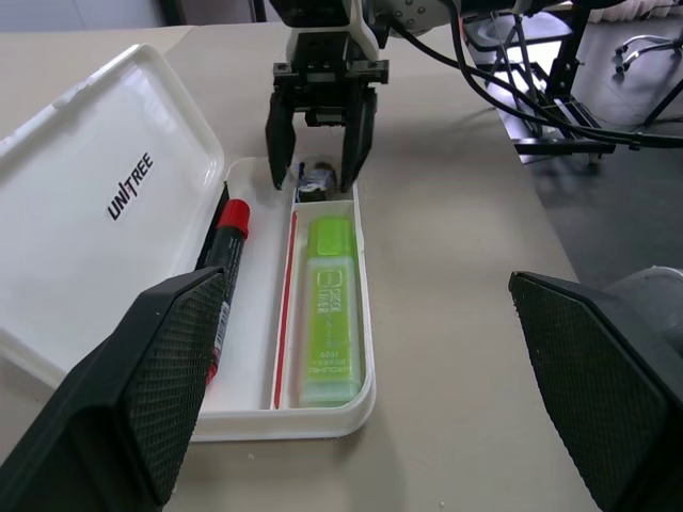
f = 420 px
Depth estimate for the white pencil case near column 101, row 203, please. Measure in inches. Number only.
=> 6.5
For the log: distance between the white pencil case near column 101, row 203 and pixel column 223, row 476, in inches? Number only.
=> 4.5
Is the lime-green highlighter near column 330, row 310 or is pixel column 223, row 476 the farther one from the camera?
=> lime-green highlighter near column 330, row 310
